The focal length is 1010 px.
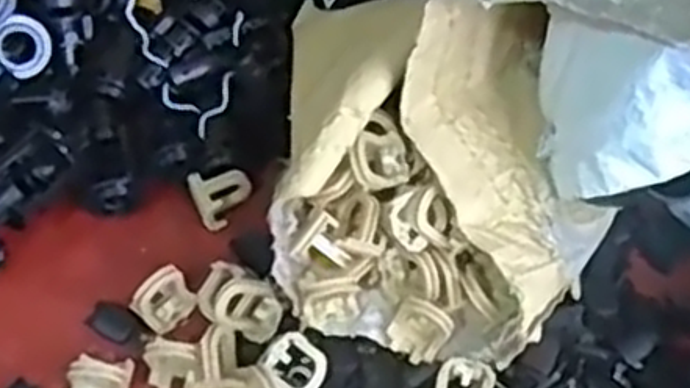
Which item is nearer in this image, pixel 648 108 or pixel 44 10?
pixel 648 108

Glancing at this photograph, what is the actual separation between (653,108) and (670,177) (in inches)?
1.17

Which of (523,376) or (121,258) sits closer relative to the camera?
(523,376)

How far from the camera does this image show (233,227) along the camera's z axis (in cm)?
44.3

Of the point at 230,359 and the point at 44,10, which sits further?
the point at 44,10

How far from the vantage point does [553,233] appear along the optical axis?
39.4cm

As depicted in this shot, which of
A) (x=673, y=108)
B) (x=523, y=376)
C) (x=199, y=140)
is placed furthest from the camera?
(x=199, y=140)

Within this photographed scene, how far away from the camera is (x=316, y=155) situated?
36.9 cm

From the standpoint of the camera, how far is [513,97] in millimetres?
420

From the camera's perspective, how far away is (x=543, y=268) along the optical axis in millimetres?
383

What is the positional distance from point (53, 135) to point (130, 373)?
0.11m

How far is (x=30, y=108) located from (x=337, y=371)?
17.8 centimetres

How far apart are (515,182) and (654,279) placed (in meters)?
0.08

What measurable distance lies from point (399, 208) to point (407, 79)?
0.164 ft

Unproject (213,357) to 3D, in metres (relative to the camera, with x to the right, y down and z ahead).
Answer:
(-0.050, 0.062, 0.397)

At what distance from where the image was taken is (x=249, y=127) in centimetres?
43.5

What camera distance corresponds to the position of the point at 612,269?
16.35 inches

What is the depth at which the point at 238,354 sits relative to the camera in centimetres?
41.3

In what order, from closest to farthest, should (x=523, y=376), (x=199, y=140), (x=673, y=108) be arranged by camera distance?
(x=673, y=108) → (x=523, y=376) → (x=199, y=140)

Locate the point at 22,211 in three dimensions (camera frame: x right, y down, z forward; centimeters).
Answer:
(-13.0, 0.7, 42.0)

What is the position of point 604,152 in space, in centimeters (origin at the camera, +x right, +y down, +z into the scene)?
(9.4, -1.5, 36.1)

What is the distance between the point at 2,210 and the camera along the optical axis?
1.379 feet

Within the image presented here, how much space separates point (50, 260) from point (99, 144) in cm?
5.3
